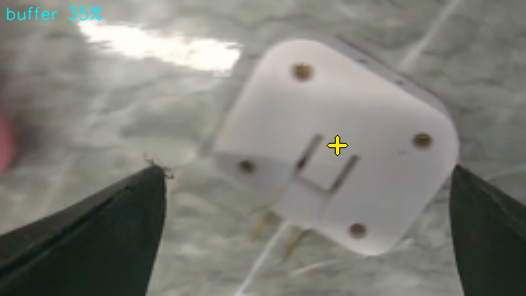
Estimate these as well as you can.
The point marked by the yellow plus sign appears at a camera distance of 16 cm.
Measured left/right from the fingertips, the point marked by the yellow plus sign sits 1 cm right.
